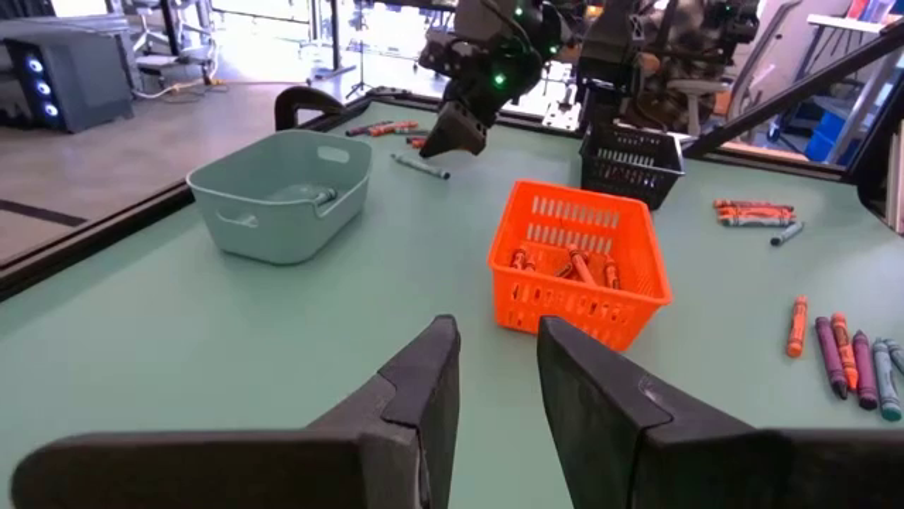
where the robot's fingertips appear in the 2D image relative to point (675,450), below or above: above
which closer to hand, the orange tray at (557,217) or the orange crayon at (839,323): the orange tray
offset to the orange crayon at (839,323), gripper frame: 302 mm right, 120 mm down, 233 mm forward
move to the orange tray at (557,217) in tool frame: 81 mm right, 51 mm down, 309 mm forward
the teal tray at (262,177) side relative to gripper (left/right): left
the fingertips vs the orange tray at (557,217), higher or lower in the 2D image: lower
